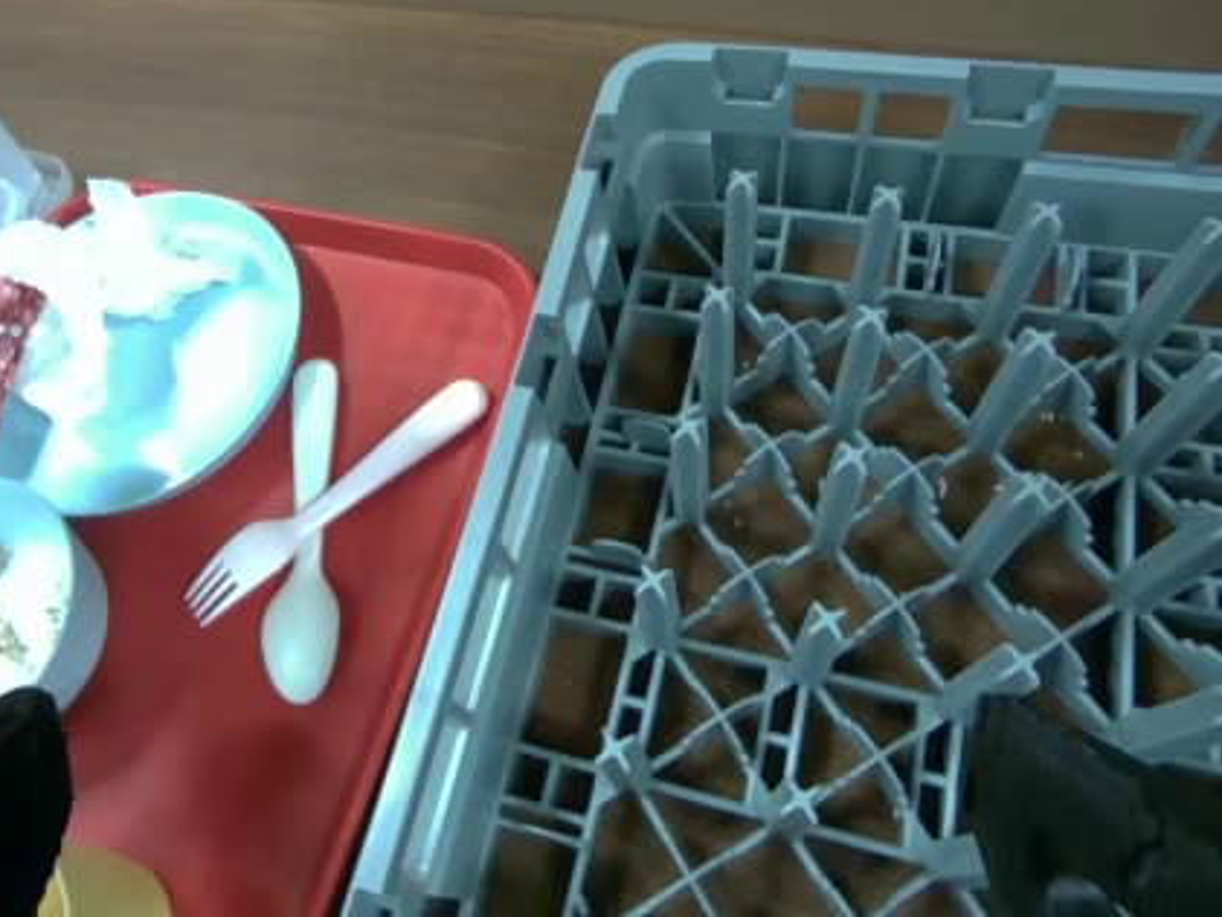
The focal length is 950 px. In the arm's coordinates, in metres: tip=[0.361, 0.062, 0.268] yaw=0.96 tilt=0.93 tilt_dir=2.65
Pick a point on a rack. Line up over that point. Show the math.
Rack: pixel (907, 454)
Spot straight below the gripper: (635, 853)
Offset right in the picture ≈ 0.116 m
Offset up in the picture ≈ 0.145 m
Picture right, in the arm's axes = (cos(yaw), sin(yaw)) = (cos(0.96), sin(0.96)) = (0.574, 0.819)
Picture up, in the arm's axes = (-sin(yaw), cos(yaw)) = (-0.819, 0.574)
Move = offset right × picture right + offset up × picture up = 0.116 × (0.574, 0.819) + 0.145 × (-0.819, 0.574) = (-0.052, 0.178) m
Target = tip + move = (0.361, 0.062) + (-0.052, 0.178) = (0.309, 0.240) m
Distance to move = √((-0.052)² + 0.178²) = 0.185 m
Lined up before the move (within 0.02 m)? 0.185 ≥ 0.02, so no
